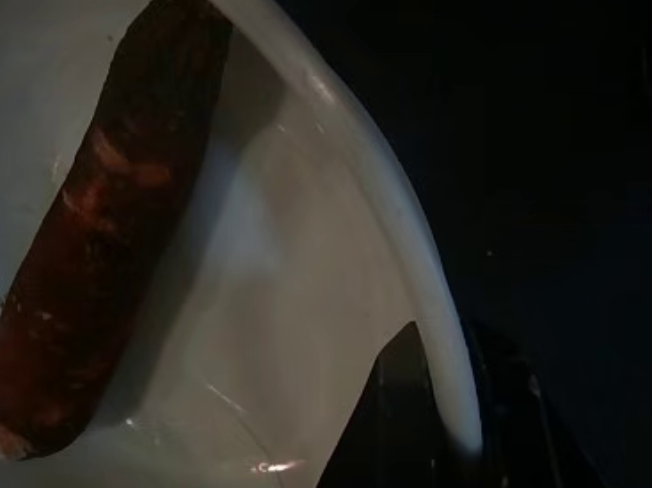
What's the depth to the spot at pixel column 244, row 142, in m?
0.120 m
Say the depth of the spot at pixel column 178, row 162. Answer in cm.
11.9 cm
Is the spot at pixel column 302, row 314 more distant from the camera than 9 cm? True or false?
true
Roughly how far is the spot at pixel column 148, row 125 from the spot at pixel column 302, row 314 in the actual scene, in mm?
40 mm
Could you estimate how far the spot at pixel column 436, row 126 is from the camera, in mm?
372 mm
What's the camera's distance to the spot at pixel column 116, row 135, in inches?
4.6 in
